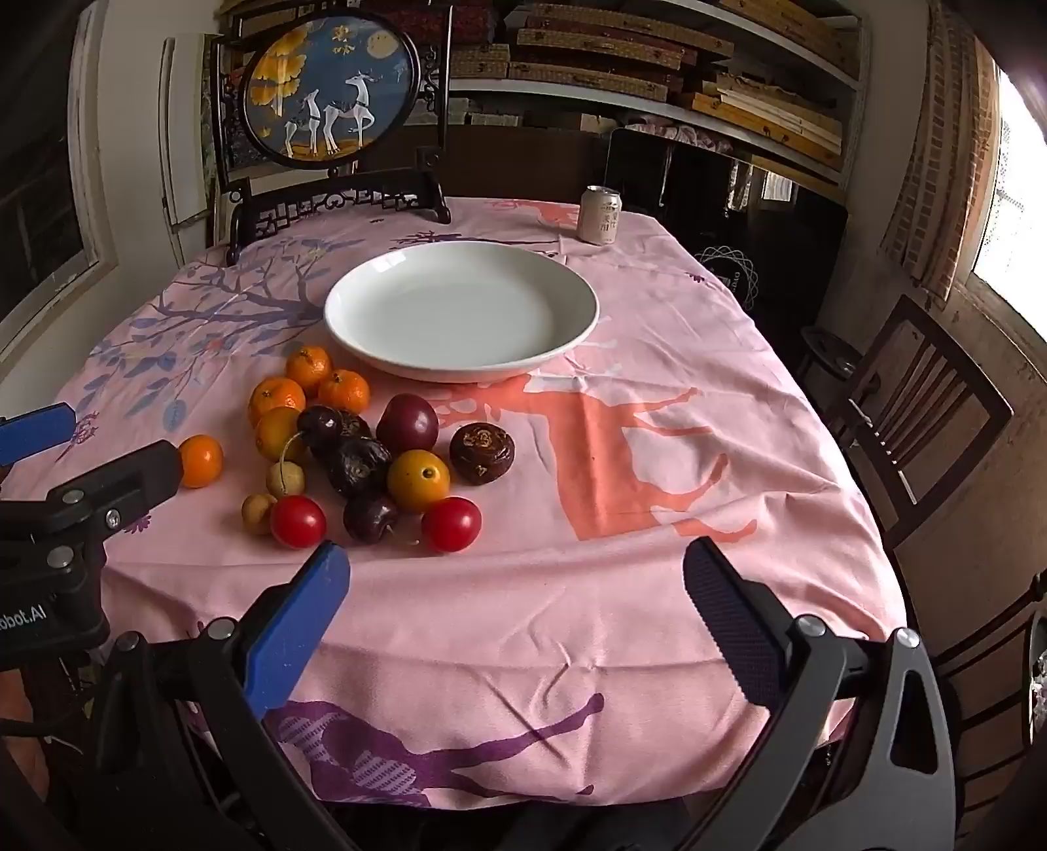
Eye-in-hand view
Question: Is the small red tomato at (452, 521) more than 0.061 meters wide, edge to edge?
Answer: Nope

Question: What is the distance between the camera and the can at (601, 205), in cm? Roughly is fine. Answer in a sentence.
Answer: The distance from the camera to the can at (601, 205) is 54 centimeters.

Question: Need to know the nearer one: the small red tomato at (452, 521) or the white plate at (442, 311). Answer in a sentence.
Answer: Comparing how far the small red tomato at (452, 521) and the white plate at (442, 311) are from the camera, the nearer is the small red tomato.

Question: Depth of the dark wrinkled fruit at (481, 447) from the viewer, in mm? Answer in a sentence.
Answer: Seen from the camera, the dark wrinkled fruit at (481, 447) lies at a depth of 244 millimeters.

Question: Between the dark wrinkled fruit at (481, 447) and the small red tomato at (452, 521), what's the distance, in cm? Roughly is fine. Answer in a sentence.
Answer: The straight-line distance between the dark wrinkled fruit at (481, 447) and the small red tomato at (452, 521) is 6 centimeters.

